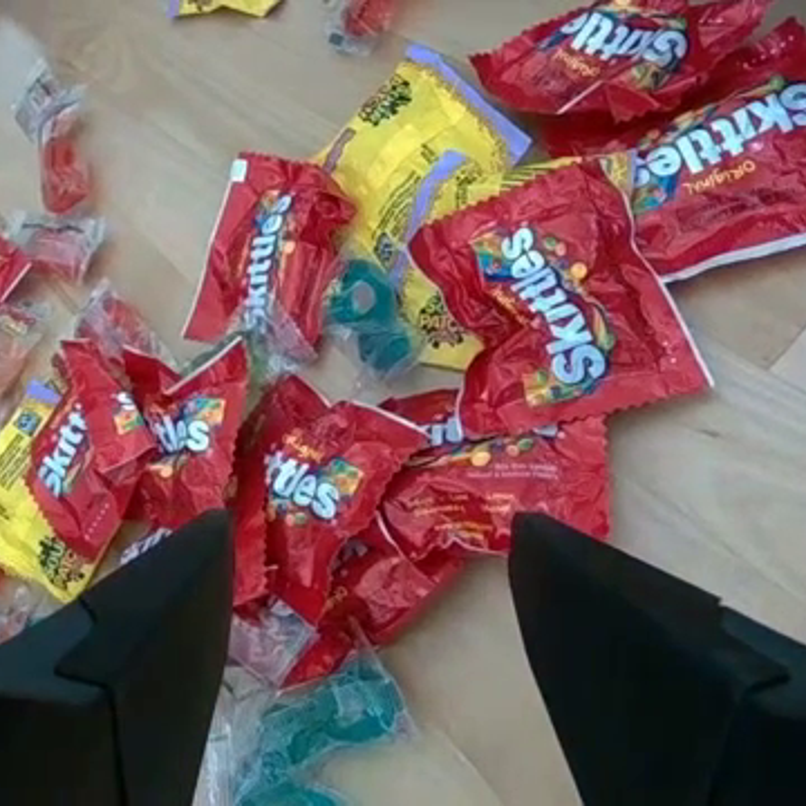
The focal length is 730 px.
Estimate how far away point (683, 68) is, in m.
0.229
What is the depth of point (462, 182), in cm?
24.8
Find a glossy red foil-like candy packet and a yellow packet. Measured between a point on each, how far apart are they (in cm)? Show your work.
Glossy red foil-like candy packet: at (287, 211), depth ≈ 29.2 cm
Yellow packet: at (14, 538), depth ≈ 30.4 cm
Gap across the image ≈ 17.7 cm
Depth gap = 30.4 − 29.2 = 1.2 cm
Total distance = √(gap across the image² + depth gap²) = √(17.7² + 1.2²) = 17.7 cm
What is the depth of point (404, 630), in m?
0.226
